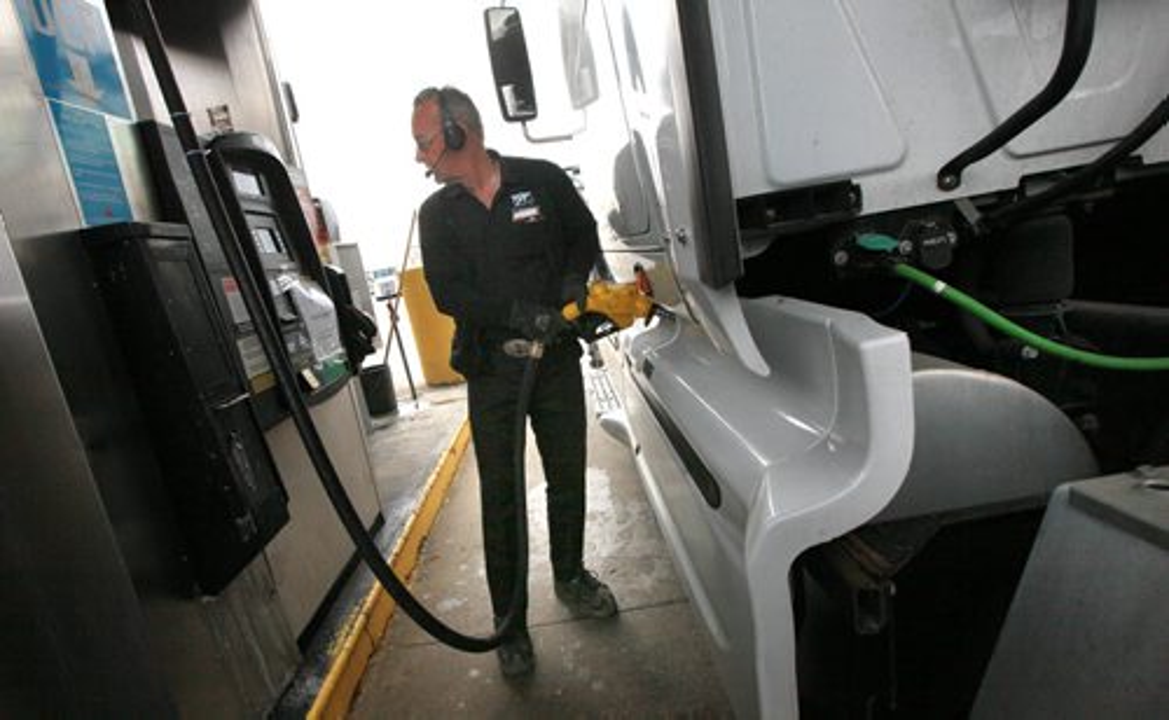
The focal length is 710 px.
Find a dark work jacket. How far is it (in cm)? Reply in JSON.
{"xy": [503, 251], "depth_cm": 216.2}
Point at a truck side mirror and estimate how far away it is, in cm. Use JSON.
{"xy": [510, 64], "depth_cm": 224.2}
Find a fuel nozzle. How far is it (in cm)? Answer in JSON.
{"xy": [609, 309], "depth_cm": 203.8}
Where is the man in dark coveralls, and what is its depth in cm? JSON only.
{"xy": [501, 307], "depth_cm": 208.3}
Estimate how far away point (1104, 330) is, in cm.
167.0
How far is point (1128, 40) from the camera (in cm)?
131.2
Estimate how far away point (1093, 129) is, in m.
1.334
